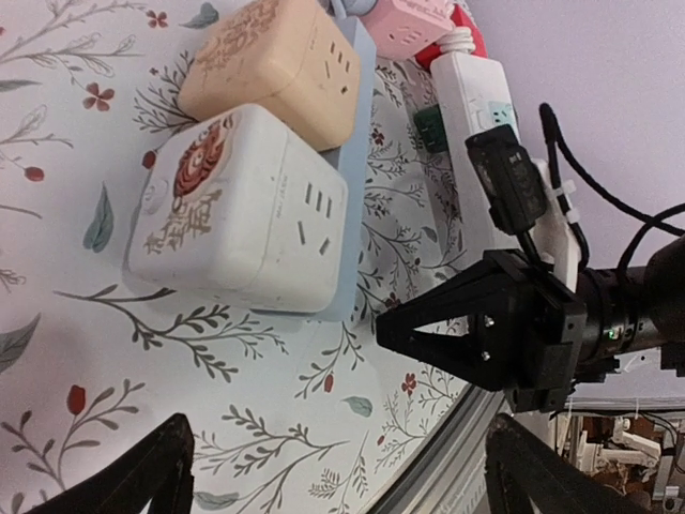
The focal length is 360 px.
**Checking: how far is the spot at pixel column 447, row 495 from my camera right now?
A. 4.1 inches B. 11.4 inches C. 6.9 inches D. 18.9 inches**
B

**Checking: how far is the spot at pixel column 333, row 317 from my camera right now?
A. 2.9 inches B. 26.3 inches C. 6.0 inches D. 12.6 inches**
C

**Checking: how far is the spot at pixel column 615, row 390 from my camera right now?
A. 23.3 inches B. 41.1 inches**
A

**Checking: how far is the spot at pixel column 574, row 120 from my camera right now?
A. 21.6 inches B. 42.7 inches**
A

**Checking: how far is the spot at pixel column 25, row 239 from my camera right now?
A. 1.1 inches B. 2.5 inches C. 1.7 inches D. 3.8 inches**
D

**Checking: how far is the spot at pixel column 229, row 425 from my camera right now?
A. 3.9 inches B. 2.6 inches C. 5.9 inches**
C

